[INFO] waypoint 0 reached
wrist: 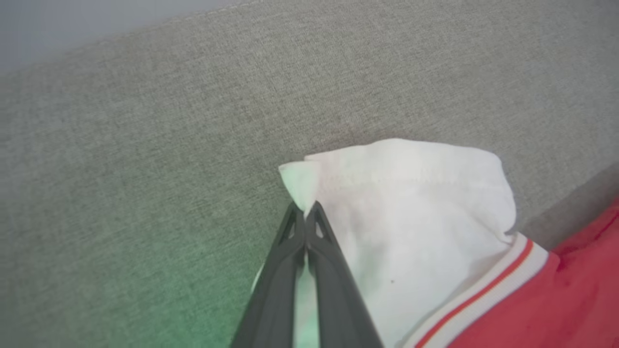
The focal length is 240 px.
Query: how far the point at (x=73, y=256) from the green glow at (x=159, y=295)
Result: 0.040 m.
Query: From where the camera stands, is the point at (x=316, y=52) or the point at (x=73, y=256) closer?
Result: The point at (x=73, y=256).
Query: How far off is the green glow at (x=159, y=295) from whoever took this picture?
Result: 0.100 m.
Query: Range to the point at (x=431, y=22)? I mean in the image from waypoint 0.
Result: 0.153 m.
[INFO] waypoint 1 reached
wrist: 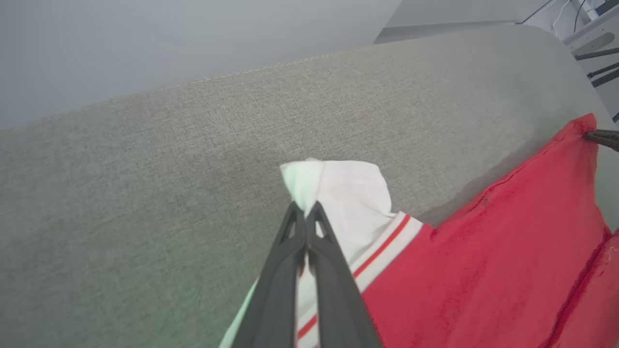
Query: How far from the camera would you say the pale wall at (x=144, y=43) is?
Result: 0.327 m.
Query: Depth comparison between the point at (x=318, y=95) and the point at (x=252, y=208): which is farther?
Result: The point at (x=318, y=95).
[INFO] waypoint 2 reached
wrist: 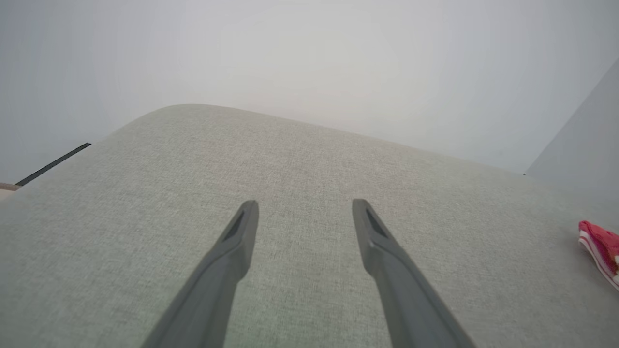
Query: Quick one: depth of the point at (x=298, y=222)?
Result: 0.218 m.
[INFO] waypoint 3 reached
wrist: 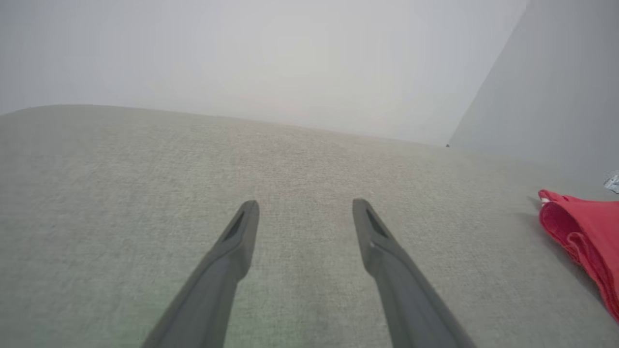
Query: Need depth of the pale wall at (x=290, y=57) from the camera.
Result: 0.519 m.
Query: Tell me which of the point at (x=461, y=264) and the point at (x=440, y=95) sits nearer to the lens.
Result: The point at (x=461, y=264).
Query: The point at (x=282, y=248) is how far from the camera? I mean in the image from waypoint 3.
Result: 0.163 m.
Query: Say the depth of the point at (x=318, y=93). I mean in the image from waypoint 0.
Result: 0.131 m.
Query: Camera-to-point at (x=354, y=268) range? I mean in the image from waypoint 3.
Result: 0.160 m.
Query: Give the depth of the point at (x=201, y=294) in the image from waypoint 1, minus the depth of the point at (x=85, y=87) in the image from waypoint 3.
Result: -0.363 m.
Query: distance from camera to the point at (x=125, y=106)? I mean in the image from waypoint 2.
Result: 0.724 m.
